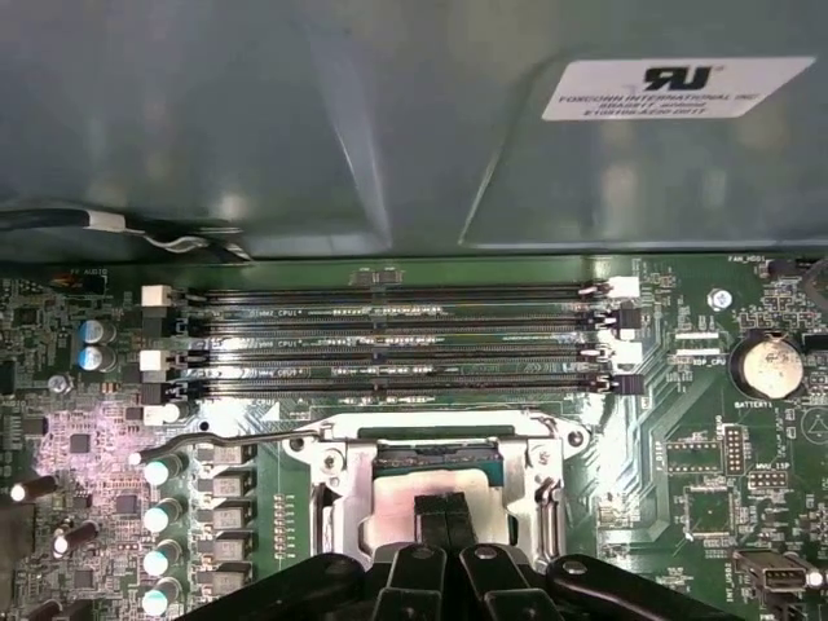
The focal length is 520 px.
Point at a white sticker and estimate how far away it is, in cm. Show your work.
Pixel: (683, 88)
Edge pixels: (556, 90), (779, 87)
Size in pixels = √((779 - 556)² + (90 - 87)²) = 223 px
Physical size ≈ 3.0 cm
Distance = focal length · physical size / size in pixels = 520 · 3.0 / 223 = 7.0 cm
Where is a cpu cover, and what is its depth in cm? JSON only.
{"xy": [333, 500], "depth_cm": 17.0}
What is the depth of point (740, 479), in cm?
17.3
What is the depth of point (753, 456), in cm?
17.3
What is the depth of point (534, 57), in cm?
6.1
